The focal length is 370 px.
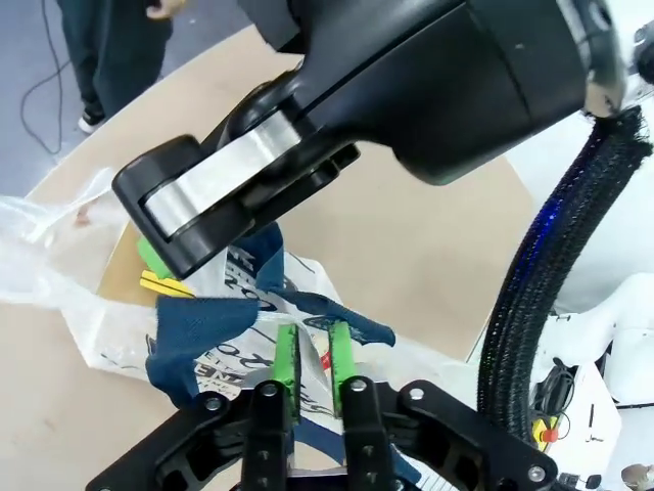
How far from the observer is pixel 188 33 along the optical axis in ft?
3.811

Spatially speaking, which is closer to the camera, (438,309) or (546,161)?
(438,309)

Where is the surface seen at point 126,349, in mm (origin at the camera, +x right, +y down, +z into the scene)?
(-223, 92, 345)

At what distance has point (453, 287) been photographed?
55.1cm

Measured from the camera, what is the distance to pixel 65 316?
32.2 centimetres

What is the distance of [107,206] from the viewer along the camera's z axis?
1.156ft

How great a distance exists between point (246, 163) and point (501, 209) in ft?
2.124

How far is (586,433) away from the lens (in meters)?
0.917

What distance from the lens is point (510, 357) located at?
11.6 centimetres

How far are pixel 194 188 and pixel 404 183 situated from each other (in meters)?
0.490

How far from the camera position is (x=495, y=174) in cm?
63.9

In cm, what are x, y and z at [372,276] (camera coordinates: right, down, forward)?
(5.2, 1.8, 49.2)

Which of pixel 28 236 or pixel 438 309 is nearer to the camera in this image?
pixel 28 236

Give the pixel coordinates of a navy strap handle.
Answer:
(205, 322)

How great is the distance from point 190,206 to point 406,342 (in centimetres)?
46.1

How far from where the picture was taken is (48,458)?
0.284m

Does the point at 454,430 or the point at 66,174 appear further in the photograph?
the point at 66,174

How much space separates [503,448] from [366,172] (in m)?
0.467
